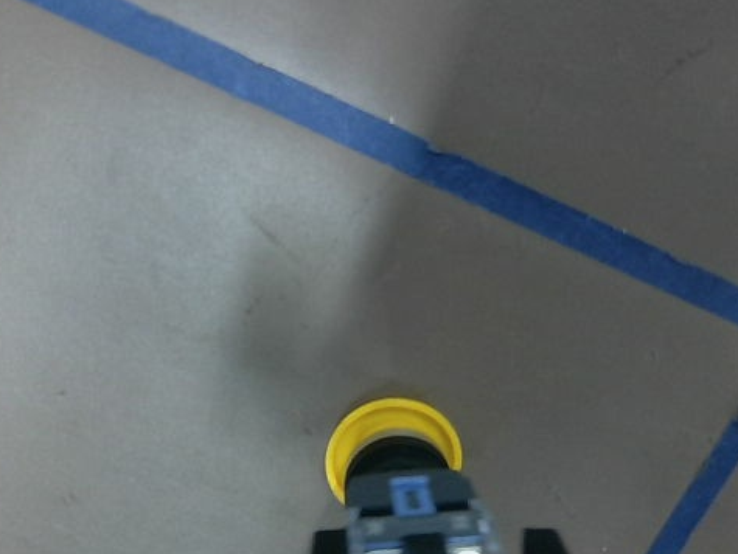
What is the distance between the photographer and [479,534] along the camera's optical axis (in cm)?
14.3

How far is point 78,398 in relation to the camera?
0.660ft

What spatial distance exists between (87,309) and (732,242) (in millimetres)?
177

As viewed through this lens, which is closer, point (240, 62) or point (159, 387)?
point (240, 62)

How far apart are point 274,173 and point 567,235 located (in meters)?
0.080

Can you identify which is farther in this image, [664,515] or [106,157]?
[664,515]

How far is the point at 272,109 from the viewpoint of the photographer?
0.605 feet

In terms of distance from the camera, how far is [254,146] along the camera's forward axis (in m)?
0.187

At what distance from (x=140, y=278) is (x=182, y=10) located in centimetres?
6.9

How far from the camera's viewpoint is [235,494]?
210 mm

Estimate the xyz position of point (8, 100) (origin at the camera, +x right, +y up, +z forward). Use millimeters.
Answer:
(-89, 44, 181)

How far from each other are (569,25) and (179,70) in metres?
0.097

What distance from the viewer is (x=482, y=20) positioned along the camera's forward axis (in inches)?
7.14

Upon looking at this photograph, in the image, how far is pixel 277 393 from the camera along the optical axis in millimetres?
203

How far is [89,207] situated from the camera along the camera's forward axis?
0.619 feet

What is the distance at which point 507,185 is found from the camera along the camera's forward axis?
19.1 centimetres

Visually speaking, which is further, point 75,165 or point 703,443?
point 703,443

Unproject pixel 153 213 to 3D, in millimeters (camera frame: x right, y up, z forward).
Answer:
(-56, 17, 190)

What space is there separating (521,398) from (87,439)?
12.5cm

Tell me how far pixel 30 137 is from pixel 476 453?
5.84 inches

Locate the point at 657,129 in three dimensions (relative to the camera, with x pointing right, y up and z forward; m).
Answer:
(0.076, 0.039, 0.190)
